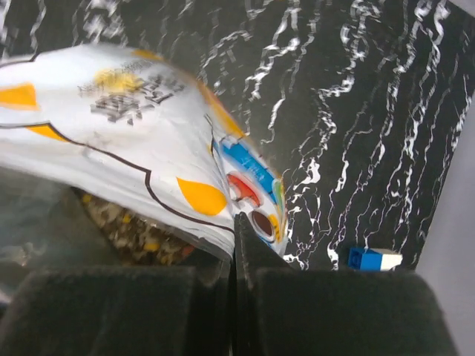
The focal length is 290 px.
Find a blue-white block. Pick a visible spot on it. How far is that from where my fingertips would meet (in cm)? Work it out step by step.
Where the fingertips would meet: pixel (235, 219), depth ≈ 14.9 cm
Blue-white block: pixel (364, 259), depth ≈ 45.5 cm
Ahead = object depth − fingertip depth = 45.5 − 14.9 = 30.6 cm
Right of the fingertips ≈ 20.0 cm
Down from the fingertips ≈ 10.3 cm
Distance = √(ahead² + right² + down²) = √(30.6² + 20.0² + 10.3²) = 38.0 cm
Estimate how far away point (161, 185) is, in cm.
10.0
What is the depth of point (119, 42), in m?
0.37
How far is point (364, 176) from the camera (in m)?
0.48
